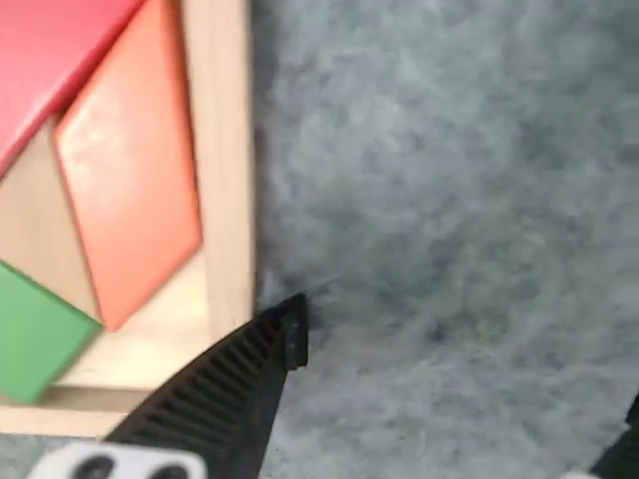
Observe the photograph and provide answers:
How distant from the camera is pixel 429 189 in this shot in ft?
0.332

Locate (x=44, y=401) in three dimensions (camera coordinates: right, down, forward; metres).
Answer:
(-0.075, 0.043, 0.119)

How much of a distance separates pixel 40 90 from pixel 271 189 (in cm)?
4.7

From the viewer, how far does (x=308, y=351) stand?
0.115 metres

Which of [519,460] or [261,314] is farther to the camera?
[519,460]

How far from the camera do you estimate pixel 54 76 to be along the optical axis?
0.082m

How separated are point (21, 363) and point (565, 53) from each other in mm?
142

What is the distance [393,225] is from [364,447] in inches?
2.83

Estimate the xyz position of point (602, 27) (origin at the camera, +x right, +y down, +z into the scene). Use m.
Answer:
(0.053, -0.041, 0.088)

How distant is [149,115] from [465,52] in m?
0.063

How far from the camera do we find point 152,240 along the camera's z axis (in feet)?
0.316

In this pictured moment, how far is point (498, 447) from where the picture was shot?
5.28 inches

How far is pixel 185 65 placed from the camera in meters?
0.083

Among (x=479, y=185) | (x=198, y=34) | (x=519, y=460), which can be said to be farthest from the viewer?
(x=519, y=460)

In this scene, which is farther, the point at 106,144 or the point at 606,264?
the point at 606,264

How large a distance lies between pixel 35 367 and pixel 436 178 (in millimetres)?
108

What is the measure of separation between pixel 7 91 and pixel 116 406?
0.261ft

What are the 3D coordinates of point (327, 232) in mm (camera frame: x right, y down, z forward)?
(0, -2, 106)

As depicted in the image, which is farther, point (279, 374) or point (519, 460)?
point (519, 460)

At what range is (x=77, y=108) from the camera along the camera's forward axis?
3.34 inches

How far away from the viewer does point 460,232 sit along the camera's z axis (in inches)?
4.15

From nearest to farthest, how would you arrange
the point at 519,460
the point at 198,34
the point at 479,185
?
the point at 198,34 → the point at 479,185 → the point at 519,460

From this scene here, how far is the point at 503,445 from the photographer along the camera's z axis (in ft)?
0.438
